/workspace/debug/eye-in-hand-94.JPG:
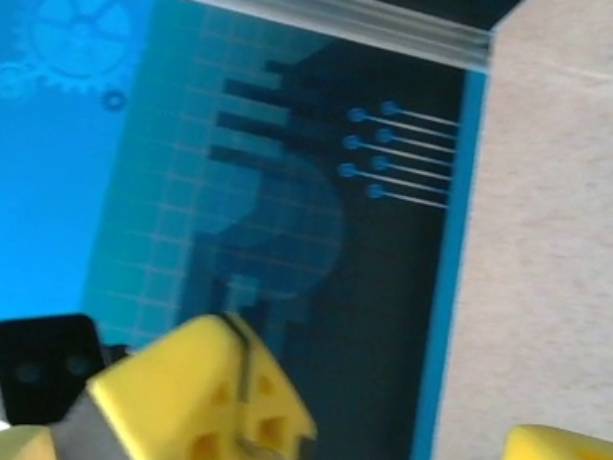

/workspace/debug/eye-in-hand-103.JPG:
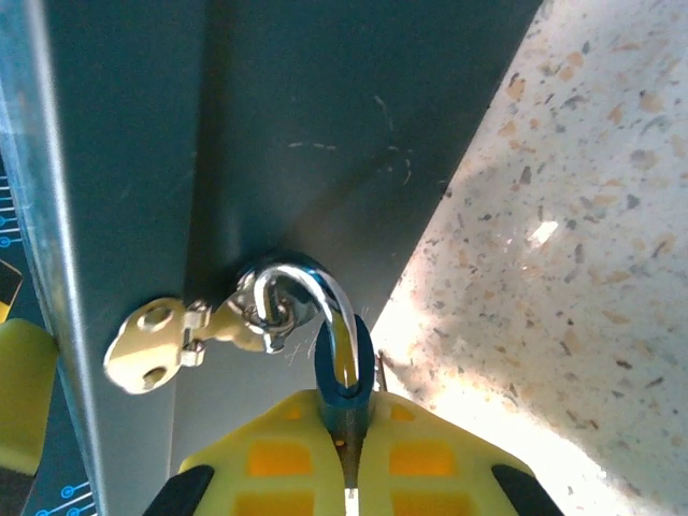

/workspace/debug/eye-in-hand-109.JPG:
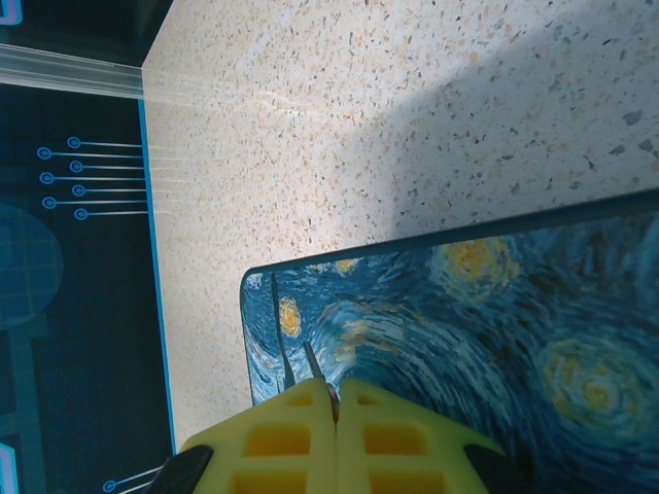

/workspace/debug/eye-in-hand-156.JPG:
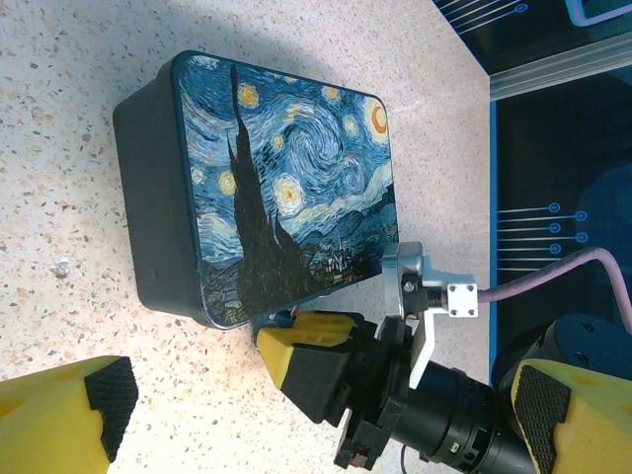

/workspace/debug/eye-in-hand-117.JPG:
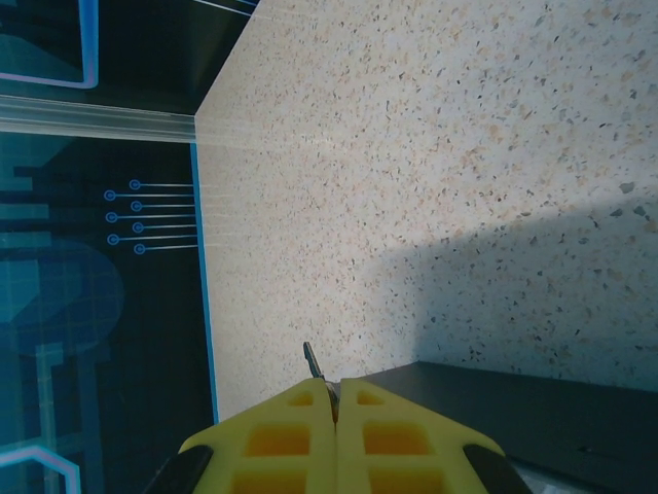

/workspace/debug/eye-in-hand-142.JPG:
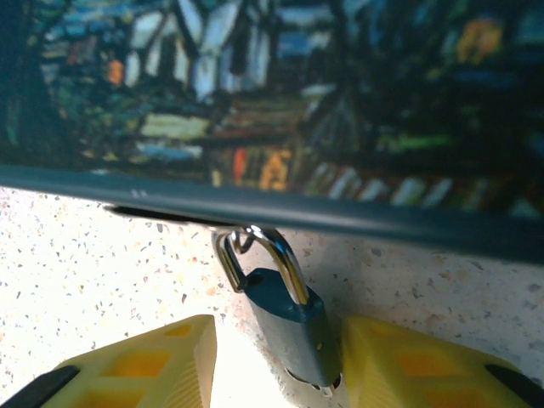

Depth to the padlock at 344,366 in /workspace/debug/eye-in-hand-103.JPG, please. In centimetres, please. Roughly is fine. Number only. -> 7
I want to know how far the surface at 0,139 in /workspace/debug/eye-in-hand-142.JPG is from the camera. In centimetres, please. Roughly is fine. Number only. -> 5
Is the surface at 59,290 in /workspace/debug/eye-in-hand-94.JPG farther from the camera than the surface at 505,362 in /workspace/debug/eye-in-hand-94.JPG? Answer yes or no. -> Yes
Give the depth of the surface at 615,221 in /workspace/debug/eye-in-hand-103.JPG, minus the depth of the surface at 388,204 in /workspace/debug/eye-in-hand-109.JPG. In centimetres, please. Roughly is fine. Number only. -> -12
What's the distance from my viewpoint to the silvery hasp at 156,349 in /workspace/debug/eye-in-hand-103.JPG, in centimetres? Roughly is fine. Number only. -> 7
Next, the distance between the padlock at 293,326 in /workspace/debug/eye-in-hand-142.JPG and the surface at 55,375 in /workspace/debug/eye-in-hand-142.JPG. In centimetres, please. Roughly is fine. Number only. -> 5
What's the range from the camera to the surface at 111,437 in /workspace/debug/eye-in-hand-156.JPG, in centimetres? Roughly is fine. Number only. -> 9
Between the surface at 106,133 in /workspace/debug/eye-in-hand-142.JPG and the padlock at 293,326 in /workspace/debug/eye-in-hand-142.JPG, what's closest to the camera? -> surface at 106,133 in /workspace/debug/eye-in-hand-142.JPG
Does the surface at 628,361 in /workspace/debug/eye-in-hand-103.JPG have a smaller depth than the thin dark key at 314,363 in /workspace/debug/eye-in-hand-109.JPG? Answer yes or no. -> Yes
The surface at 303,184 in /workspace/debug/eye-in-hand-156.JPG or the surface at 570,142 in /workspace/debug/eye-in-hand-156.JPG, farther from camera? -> surface at 570,142 in /workspace/debug/eye-in-hand-156.JPG
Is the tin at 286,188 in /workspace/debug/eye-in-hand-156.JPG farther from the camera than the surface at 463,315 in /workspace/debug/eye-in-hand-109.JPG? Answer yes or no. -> Yes
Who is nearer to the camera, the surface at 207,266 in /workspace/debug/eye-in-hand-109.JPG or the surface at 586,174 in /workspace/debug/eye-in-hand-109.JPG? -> surface at 586,174 in /workspace/debug/eye-in-hand-109.JPG
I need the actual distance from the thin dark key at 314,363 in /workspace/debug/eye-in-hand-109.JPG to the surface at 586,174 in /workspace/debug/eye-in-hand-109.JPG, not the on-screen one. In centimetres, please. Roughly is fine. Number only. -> 10
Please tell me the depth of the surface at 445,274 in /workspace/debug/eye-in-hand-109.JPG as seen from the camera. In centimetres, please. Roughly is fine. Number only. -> 8
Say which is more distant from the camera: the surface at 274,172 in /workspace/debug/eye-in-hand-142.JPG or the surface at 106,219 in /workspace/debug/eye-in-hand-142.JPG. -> surface at 106,219 in /workspace/debug/eye-in-hand-142.JPG
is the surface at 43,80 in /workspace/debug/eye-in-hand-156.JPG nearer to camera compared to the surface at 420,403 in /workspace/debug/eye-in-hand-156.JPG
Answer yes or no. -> Yes
